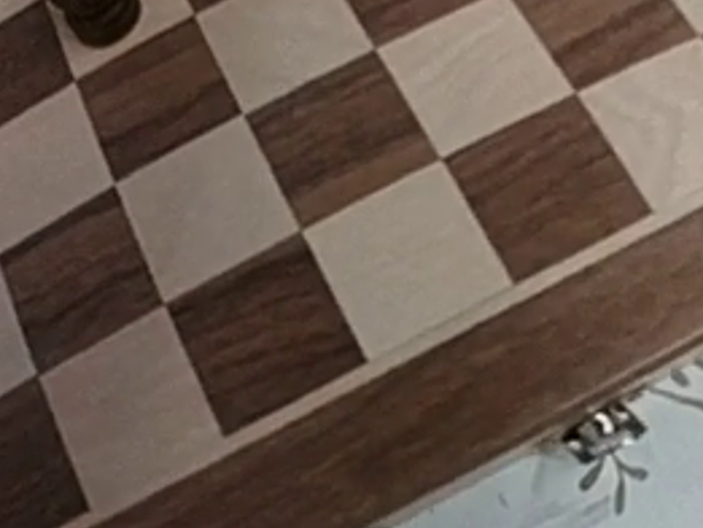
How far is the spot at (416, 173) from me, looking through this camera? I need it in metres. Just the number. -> 0.177
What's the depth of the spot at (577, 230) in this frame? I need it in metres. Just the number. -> 0.169
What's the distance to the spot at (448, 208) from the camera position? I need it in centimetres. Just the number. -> 17.4
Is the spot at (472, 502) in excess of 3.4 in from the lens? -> Yep.
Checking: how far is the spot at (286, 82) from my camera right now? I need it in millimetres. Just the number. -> 188
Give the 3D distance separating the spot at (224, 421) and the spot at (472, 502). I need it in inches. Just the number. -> 2.1
